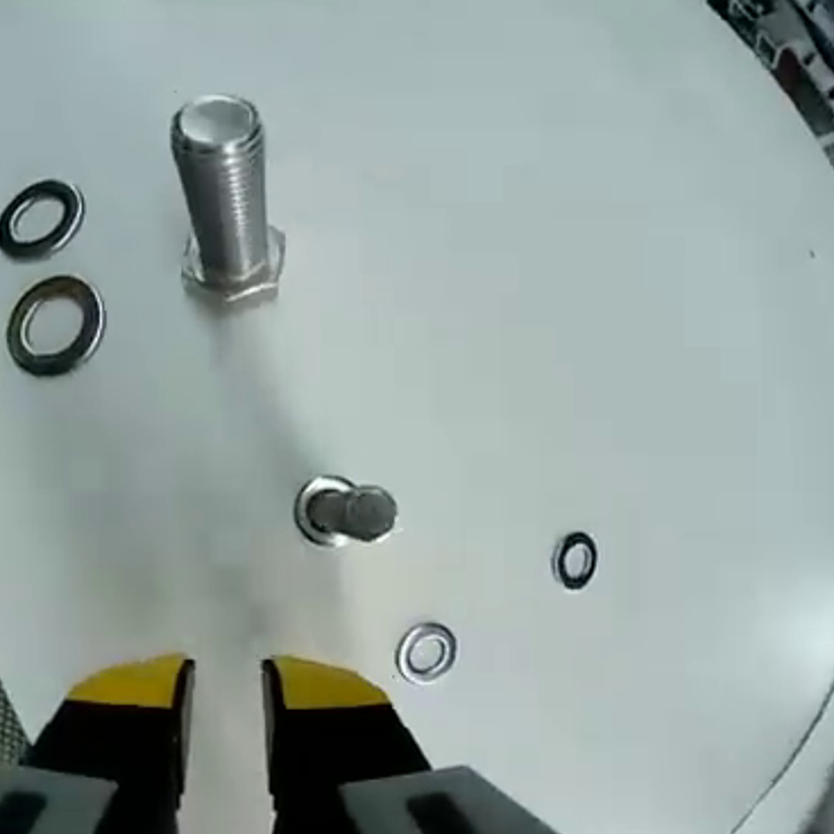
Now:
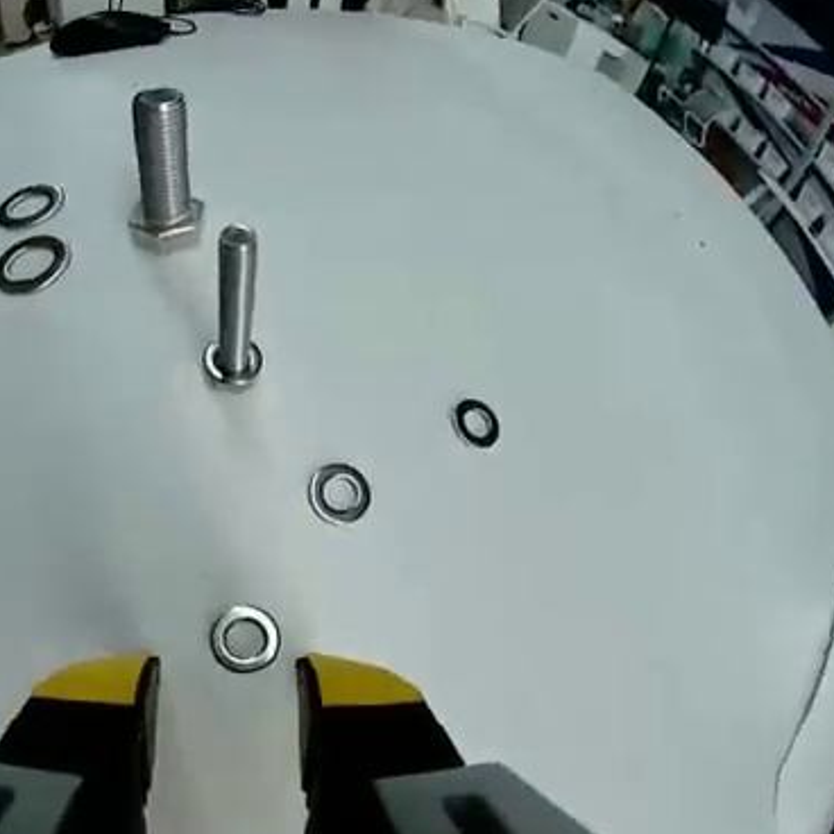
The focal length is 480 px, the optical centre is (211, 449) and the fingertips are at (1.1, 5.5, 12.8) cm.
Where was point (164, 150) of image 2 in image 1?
[232, 202]
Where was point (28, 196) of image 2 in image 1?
[36, 200]
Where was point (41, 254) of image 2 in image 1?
[66, 310]
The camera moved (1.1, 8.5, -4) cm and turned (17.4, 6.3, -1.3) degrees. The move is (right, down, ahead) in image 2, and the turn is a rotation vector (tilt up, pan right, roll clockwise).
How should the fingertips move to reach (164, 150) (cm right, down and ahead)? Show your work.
Same point in image 1: (232, 202)
Lens distortion: too large to triangulate
Estimated depth ~ 14.8 cm
Right of the camera ~ -1.7 cm
Down from the camera ~ -10.8 cm
Offset = (right, down, depth) - fingertips = (-1.7, -10.8, 14.8) - (1.1, 5.5, 12.8) = (-2.8, -16.3, 2.0) cm
Is that point where the fingertips would close? no
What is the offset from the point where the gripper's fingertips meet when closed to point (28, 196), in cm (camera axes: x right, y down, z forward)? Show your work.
Same point in image 1: (36, 200)
Lens distortion: too large to triangulate
Estimated depth ~ 21.3 cm
Right of the camera ~ -9.6 cm
Down from the camera ~ -13.3 cm
Offset = (right, down, depth) - fingertips = (-9.6, -13.3, 21.3) - (1.1, 5.5, 12.8) = (-10.7, -18.8, 8.5) cm
Is that point where the fingertips would close? no
